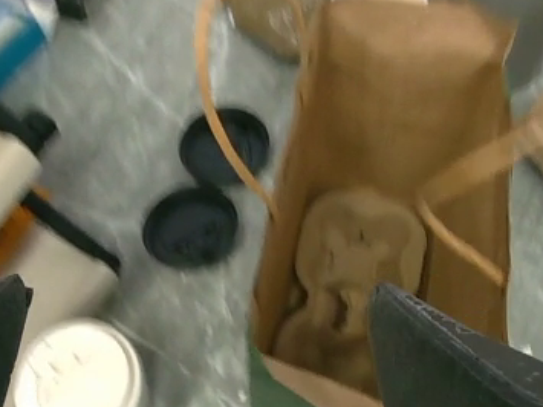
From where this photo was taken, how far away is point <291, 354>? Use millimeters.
482 mm, roughly.

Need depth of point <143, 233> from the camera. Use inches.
I'd estimate 22.1 in.

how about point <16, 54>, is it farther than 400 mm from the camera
Yes

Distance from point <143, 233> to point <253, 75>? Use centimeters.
Roughly 22.4 cm in a straight line.

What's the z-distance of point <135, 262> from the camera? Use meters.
About 0.566 m from the camera.

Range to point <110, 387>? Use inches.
The camera is 15.6 in from point <110, 387>.

